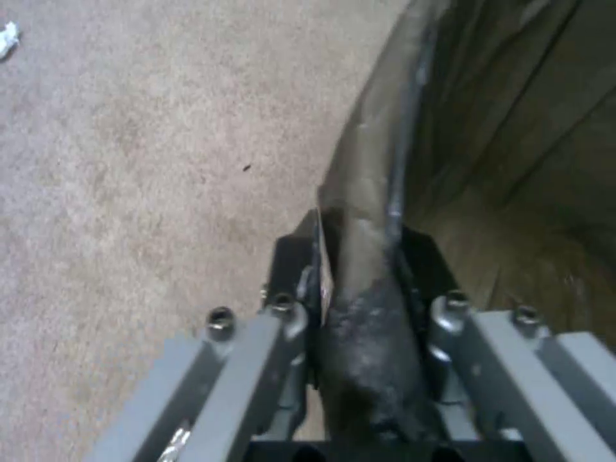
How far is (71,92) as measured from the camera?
376mm

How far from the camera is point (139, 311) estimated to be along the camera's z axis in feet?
0.97

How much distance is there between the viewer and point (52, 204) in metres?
0.33

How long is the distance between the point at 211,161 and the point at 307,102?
5.35 inches

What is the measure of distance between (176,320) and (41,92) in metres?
0.28

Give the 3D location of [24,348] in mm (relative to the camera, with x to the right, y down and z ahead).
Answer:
(-252, 73, 277)

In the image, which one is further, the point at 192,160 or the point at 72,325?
the point at 192,160

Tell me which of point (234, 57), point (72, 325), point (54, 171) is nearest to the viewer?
point (72, 325)

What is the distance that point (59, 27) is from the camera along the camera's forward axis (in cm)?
40.9

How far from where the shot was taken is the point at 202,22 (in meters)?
0.43

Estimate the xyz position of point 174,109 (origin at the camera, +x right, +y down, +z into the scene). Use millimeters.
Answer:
(-162, -117, 380)

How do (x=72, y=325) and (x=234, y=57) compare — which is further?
(x=234, y=57)

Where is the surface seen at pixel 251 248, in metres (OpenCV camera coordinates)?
(-0.059, 0.008, 0.326)

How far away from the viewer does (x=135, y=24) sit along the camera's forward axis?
42.3cm

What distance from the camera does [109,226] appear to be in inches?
12.68

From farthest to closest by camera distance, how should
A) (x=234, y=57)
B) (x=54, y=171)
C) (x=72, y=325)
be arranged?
1. (x=234, y=57)
2. (x=54, y=171)
3. (x=72, y=325)

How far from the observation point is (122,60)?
0.40 metres

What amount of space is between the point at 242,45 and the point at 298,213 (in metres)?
0.21

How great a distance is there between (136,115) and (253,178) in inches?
6.11

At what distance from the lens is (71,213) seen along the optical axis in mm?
323

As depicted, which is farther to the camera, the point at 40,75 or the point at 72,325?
the point at 40,75

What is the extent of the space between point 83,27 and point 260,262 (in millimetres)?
350
